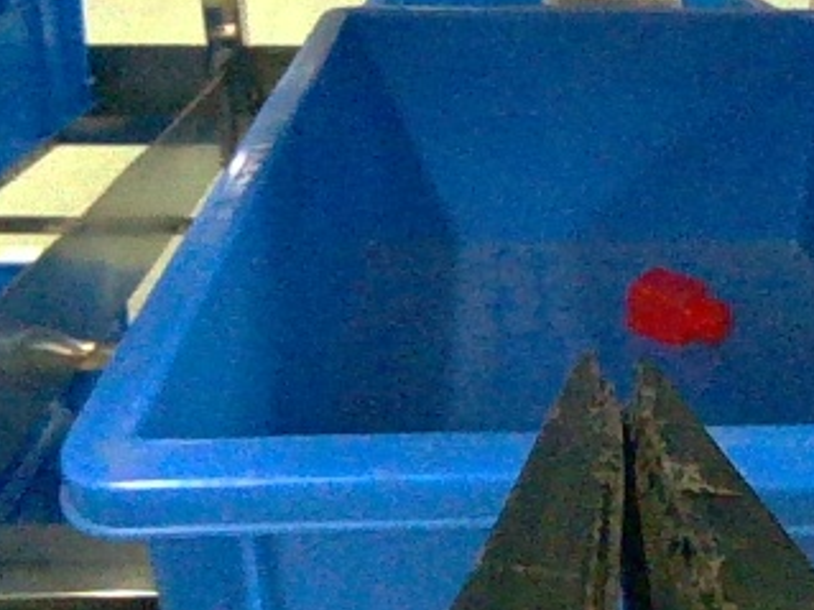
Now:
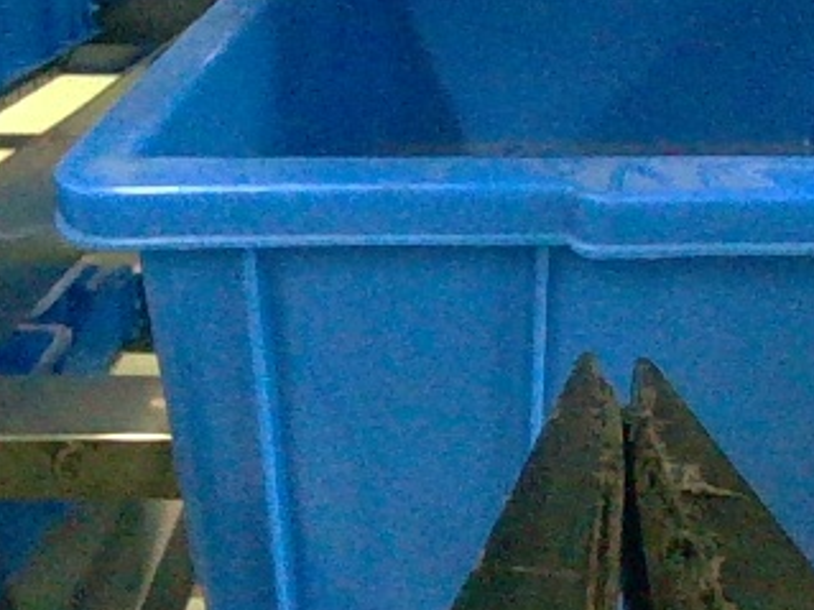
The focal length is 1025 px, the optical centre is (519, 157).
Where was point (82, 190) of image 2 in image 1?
[87, 482]
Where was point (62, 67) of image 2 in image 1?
[60, 139]
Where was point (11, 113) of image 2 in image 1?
[10, 190]
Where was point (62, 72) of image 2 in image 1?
[60, 143]
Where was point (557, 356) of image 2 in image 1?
out of view
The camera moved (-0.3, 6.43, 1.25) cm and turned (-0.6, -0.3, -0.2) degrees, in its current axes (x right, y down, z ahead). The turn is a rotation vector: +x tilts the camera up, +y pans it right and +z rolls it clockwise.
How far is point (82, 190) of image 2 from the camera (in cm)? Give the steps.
Match in image 1: (87, 482)
Lens distortion: small
Corrected for the turn = (87, 482) rotated by (0.6, 0.3, 0.2) degrees = (94, 468)
Parallax in y = 468 - 190 = 278 px
Pixels from centre = 468 - 157 = 311 px
Depth = (focal length · move down - pixels from centre · move ahead) / parallax = (1025 · 6.43 - 311 · 1.25) / 278 = (6590.75 - 388.75) / 278 = 6202 / 278 = 22.3 cm
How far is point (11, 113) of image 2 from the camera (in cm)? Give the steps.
Match in image 1: (10, 190)
Lens distortion: small
Corrected for the turn = (10, 190) rotated by (0.6, 0.3, 0.2) degrees = (17, 177)
Parallax in y = 177 - 113 = 64 px
Pixels from centre = 177 - 157 = 20 px
Depth = (focal length · move down - pixels from centre · move ahead) / parallax = (1025 · 6.43 - 20 · 1.25) / 64 = (6590.75 - 25) / 64 = 6565.75 / 64 = 102.6 cm
